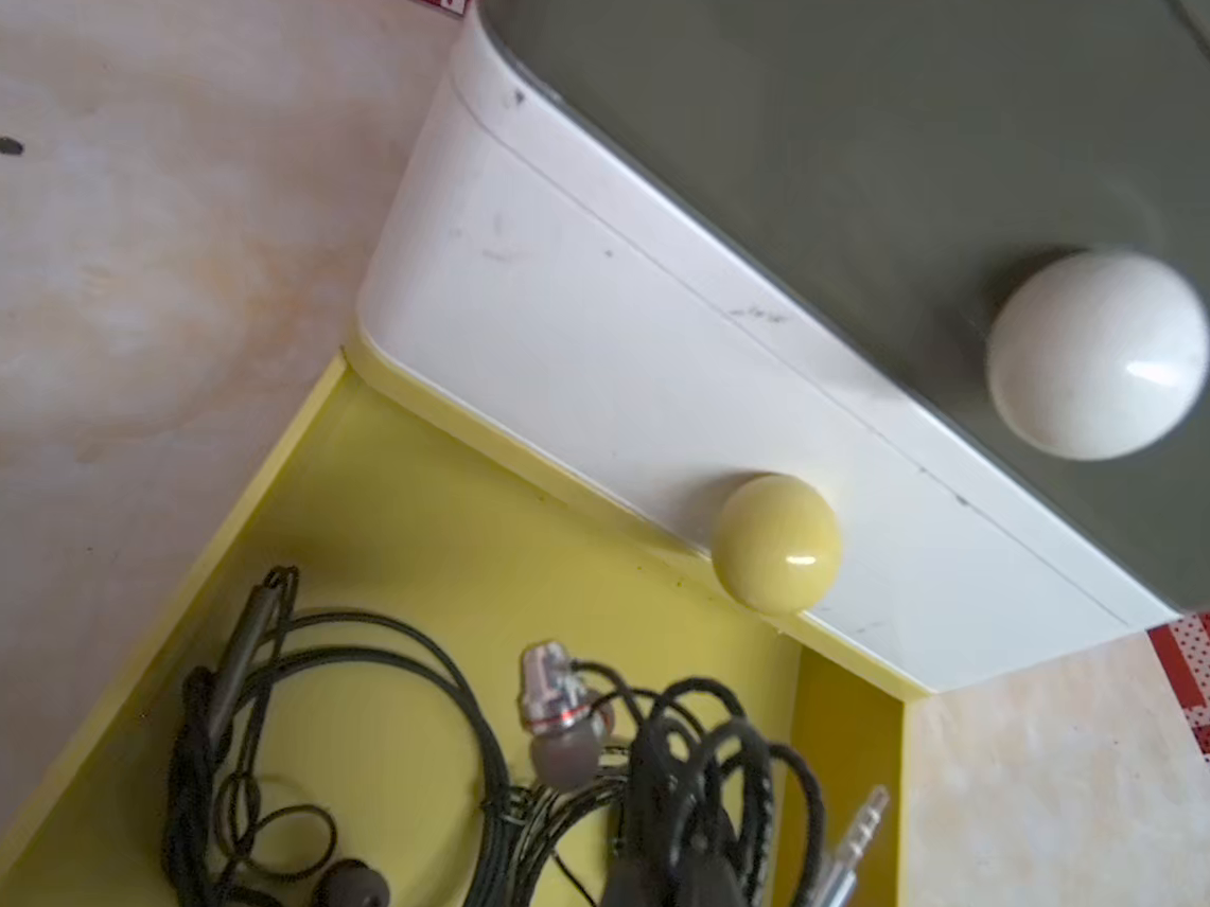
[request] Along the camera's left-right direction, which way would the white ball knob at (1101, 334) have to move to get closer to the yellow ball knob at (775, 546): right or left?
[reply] left
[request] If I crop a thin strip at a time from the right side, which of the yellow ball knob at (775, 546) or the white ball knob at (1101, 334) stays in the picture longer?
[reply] the yellow ball knob
